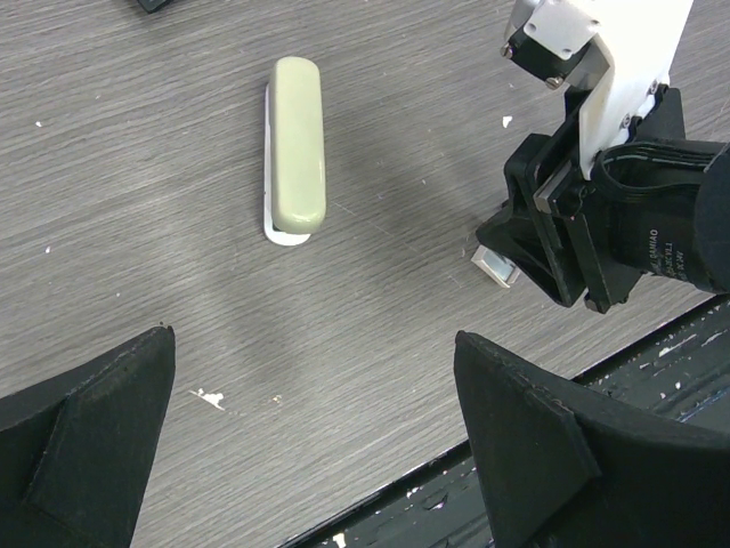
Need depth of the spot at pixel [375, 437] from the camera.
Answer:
31.9 cm
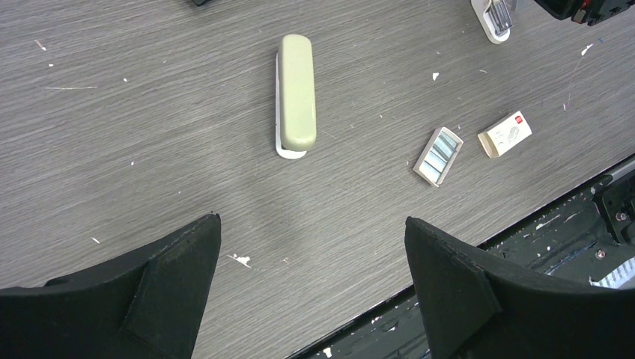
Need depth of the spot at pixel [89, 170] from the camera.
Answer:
26.6 cm
